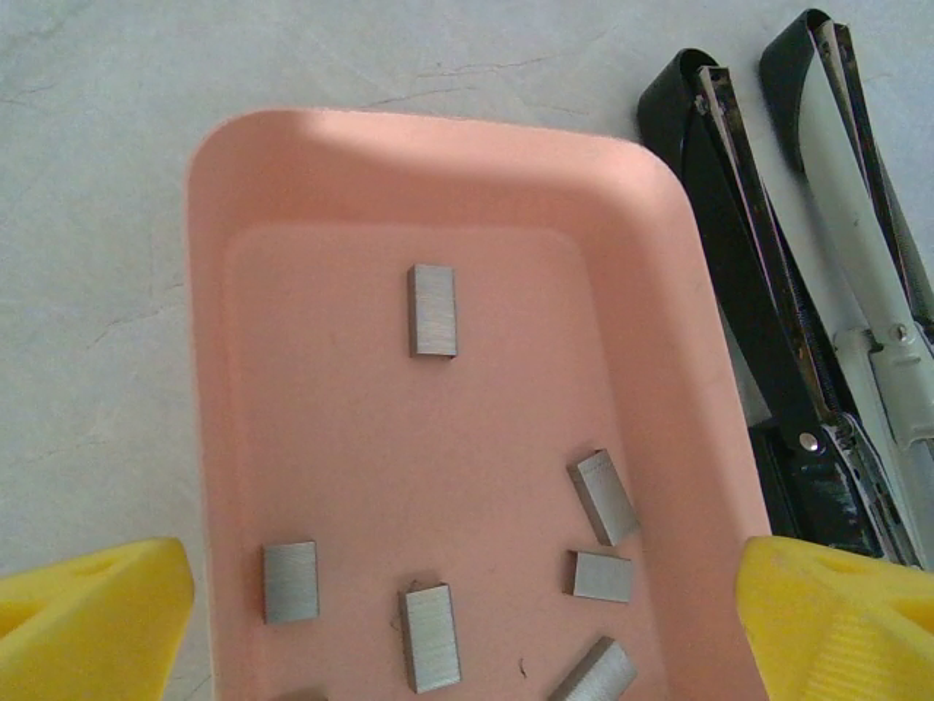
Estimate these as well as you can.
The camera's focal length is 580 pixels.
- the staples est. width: 1.4 centimetres
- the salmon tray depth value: 14.2 centimetres
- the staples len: 2.8 centimetres
